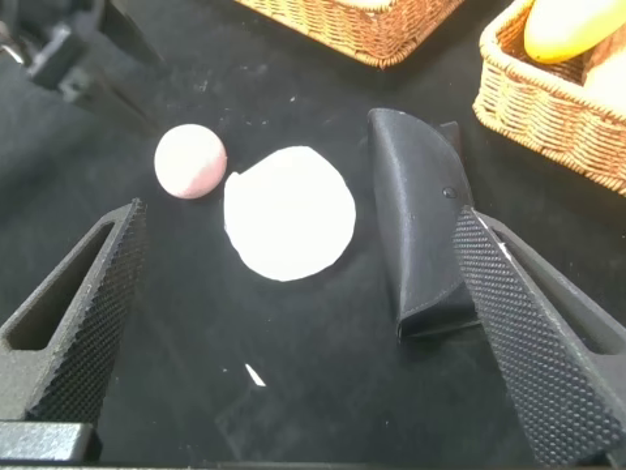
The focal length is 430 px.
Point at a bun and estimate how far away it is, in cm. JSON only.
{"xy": [191, 159], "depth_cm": 37.7}
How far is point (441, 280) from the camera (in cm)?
26.5
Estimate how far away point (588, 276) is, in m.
0.27
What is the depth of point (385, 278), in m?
0.31
